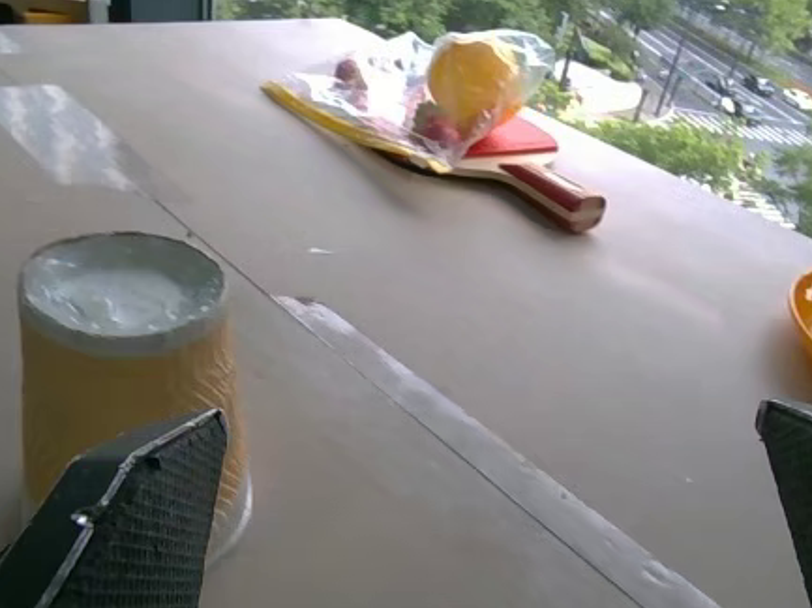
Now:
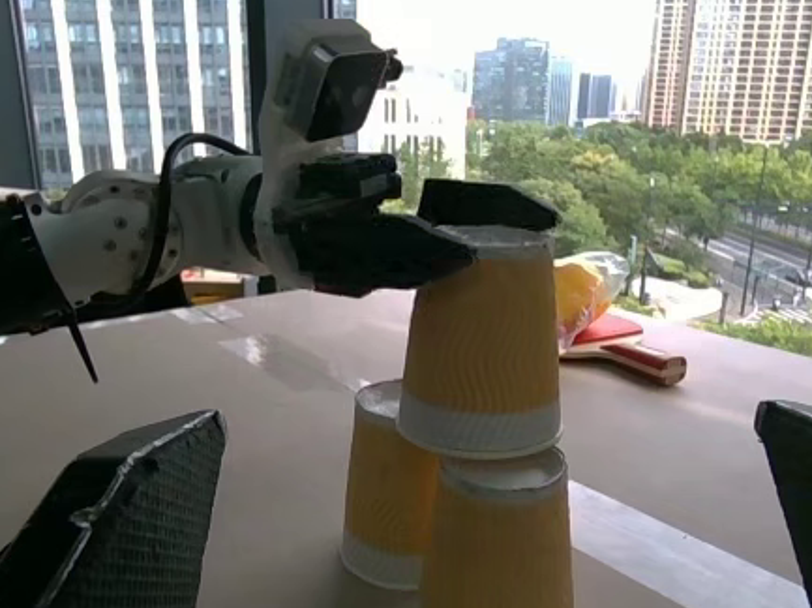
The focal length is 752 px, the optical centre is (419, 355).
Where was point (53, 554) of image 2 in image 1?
on the gripper
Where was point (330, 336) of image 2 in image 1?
[143, 104]
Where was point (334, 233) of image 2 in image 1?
out of view
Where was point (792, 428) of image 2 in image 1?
on the gripper
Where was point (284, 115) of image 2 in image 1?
out of view
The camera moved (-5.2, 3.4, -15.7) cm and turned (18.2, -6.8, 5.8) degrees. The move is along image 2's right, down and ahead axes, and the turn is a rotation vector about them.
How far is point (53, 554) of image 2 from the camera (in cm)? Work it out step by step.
In image 1: it moves with the camera, so can't triangulate
Depth by eye ≈ 6.4 cm
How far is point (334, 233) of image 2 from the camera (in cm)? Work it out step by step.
In image 1: out of view, so can't triangulate
Depth by eye ≈ 29.5 cm
